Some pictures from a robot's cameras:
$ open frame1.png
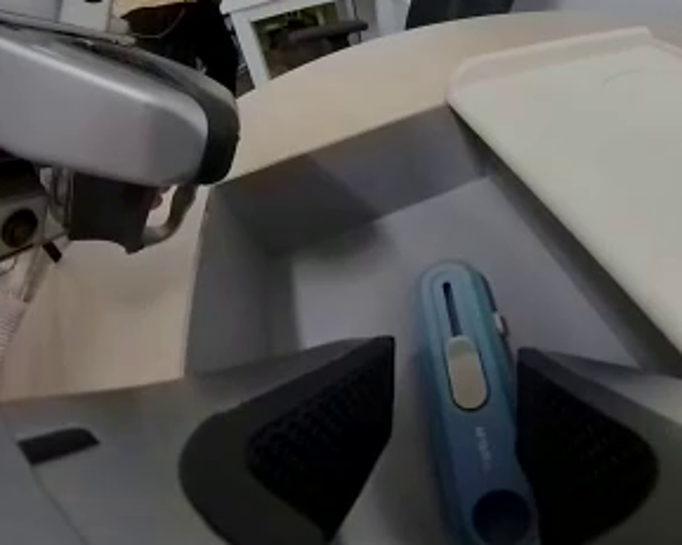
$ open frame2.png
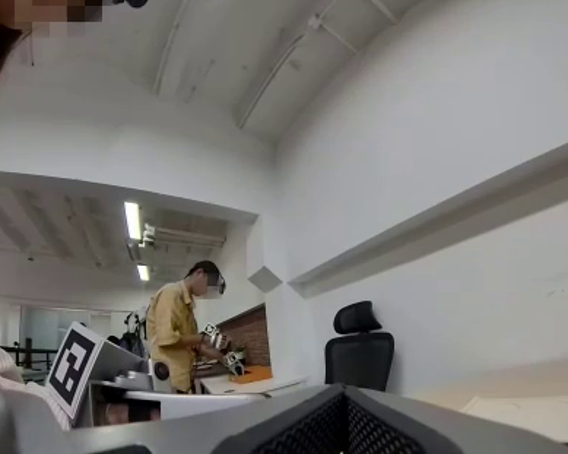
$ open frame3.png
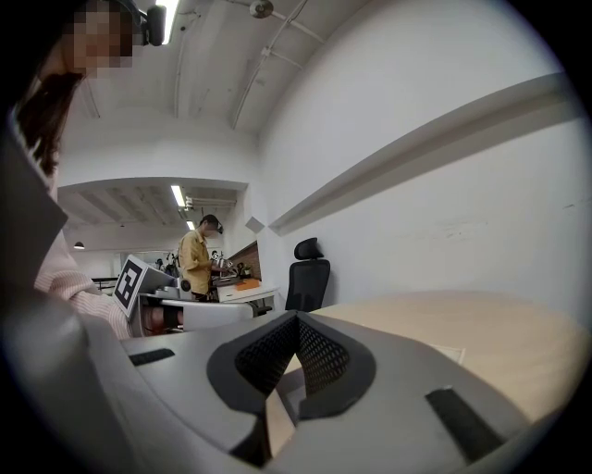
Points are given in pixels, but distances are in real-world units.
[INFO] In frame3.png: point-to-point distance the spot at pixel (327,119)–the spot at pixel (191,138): 188.4 centimetres.
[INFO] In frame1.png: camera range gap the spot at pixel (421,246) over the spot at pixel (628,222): 9.7 centimetres.
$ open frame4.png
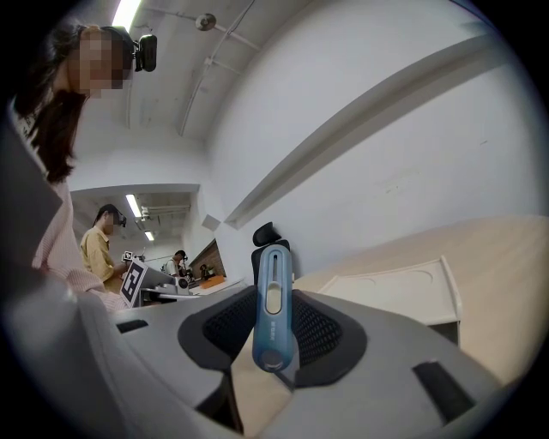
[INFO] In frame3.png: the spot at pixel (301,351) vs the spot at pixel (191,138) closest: The spot at pixel (301,351).
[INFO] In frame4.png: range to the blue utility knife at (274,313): 9.6 centimetres.
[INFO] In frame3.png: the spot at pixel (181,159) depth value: 133.1 centimetres.
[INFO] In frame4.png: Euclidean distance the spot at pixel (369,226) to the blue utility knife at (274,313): 76.1 centimetres.
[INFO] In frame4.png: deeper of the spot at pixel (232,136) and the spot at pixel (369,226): The spot at pixel (232,136).
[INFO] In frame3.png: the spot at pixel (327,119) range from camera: 82.2 centimetres.
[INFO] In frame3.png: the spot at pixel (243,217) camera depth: 315.7 centimetres.
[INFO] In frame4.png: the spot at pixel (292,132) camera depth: 75.2 centimetres.
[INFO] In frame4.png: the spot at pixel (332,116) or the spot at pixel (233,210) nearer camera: The spot at pixel (332,116).
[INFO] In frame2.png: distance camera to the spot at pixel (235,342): 332.7 centimetres.
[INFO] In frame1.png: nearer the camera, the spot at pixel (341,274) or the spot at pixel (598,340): The spot at pixel (598,340).
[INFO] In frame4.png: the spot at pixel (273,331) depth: 8.8 centimetres.
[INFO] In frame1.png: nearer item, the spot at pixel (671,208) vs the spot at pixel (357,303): The spot at pixel (671,208).
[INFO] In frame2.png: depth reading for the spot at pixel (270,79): 196.0 centimetres.
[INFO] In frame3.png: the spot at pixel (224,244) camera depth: 630.7 centimetres.
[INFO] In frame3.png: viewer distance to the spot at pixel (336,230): 104.0 centimetres.
